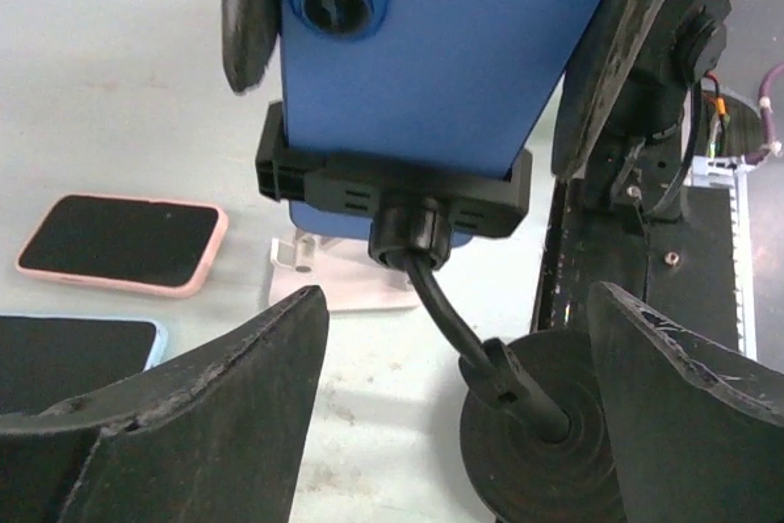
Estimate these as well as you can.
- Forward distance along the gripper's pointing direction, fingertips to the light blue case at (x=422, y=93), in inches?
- About 1.6 in.
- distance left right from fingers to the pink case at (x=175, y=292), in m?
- 0.198 m left.
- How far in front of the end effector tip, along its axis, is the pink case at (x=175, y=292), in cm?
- About 13.6 cm.
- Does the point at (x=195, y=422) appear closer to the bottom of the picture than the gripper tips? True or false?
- True.
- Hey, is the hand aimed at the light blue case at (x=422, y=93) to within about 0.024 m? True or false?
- False.
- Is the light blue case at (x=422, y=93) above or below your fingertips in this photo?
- Above.
